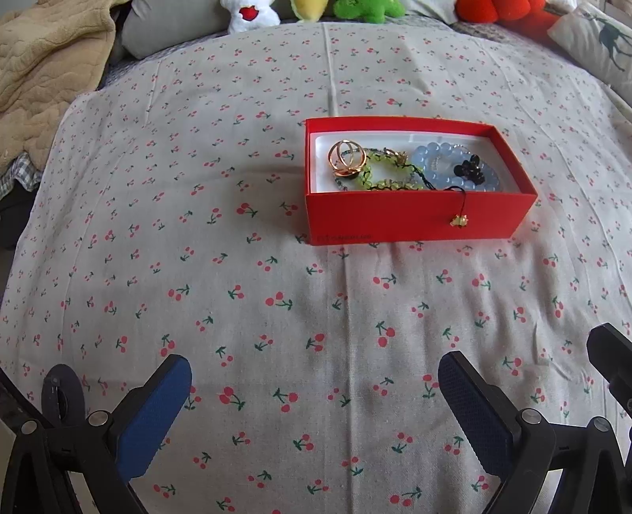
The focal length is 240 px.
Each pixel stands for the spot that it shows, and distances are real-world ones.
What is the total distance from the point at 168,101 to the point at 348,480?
52.6 cm

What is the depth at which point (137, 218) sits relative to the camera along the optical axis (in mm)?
255

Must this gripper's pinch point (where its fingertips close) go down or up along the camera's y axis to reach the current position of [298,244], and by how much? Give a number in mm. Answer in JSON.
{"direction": "up", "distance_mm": 51}

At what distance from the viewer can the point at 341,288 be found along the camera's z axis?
0.675 feet

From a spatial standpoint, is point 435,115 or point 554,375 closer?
point 554,375

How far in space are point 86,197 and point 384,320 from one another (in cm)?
39.7

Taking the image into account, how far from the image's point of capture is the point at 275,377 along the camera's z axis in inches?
6.99

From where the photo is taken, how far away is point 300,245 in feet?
0.74

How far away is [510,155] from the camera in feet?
0.65

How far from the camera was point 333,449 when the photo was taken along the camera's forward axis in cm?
14.7

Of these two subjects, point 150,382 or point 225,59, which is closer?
point 150,382

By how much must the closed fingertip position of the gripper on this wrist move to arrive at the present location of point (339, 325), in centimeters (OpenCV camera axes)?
(1.6, 0.5, 6.2)

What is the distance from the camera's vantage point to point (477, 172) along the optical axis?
19.6 centimetres

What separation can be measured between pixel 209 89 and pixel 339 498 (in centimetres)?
49.9

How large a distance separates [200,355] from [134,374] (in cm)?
6.3

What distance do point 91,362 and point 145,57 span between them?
84.6 centimetres

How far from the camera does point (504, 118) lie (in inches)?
11.51

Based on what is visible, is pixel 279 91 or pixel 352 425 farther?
pixel 279 91

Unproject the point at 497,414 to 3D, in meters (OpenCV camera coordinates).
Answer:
(0.052, 0.043, 0.063)

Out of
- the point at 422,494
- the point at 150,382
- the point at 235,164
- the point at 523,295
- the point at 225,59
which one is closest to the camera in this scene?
the point at 150,382

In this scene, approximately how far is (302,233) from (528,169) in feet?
0.87

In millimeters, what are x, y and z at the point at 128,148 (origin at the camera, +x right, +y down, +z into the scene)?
(-275, -172, 337)

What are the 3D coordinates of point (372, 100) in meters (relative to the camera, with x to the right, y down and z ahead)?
(0.068, -0.200, 0.306)

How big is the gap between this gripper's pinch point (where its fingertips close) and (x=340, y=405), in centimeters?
6.3

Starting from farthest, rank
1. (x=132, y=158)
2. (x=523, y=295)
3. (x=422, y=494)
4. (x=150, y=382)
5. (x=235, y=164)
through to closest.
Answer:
1. (x=132, y=158)
2. (x=235, y=164)
3. (x=523, y=295)
4. (x=422, y=494)
5. (x=150, y=382)

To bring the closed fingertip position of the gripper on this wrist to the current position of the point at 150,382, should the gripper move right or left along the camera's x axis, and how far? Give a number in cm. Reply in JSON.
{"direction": "left", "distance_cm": 5.6}

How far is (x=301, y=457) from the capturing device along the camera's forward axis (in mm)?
147
